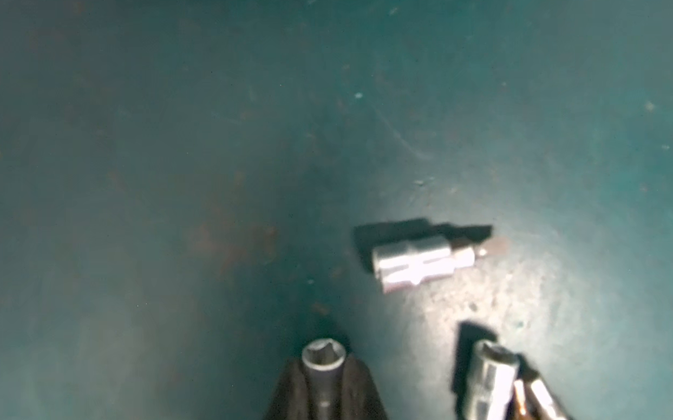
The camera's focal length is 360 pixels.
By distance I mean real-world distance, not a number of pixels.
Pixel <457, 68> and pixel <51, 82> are 0.099 m apart.
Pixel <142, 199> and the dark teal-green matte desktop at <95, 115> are 0.022 m apart.
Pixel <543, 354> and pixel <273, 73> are 0.098 m apart.
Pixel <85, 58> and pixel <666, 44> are 0.141 m apart.
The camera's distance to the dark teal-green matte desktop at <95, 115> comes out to 0.087 m.
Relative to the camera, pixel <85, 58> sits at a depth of 0.084 m.
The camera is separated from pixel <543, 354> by 0.101 m.
